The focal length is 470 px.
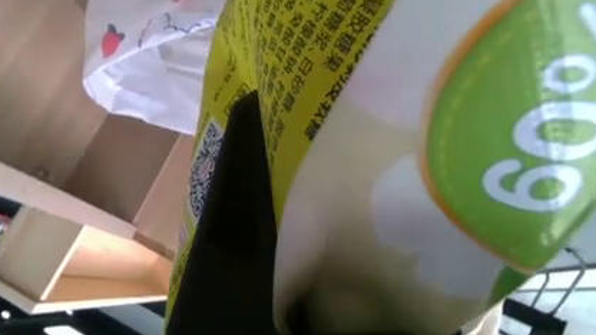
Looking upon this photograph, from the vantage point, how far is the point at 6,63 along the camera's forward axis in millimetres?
533

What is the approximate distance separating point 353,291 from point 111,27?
0.368 meters

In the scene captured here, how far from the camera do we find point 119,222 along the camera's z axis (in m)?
0.707

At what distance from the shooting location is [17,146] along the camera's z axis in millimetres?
632

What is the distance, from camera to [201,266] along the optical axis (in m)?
0.084

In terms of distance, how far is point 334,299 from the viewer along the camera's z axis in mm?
75

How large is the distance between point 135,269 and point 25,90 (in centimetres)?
101.8

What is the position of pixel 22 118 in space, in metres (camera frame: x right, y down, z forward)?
(-0.389, -0.069, 0.610)

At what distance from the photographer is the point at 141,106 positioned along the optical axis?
49.9cm

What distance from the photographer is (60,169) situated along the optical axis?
76.5 cm

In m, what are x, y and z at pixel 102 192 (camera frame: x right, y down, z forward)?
(-0.348, 0.046, 0.797)

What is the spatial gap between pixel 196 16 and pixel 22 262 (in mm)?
673

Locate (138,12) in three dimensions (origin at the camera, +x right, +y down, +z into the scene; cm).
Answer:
(-12.9, -12.6, 35.7)

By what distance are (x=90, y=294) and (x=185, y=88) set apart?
0.761m

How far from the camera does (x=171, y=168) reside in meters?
0.830

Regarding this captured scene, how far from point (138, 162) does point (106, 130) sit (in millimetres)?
86

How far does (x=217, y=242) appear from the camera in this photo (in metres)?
0.086
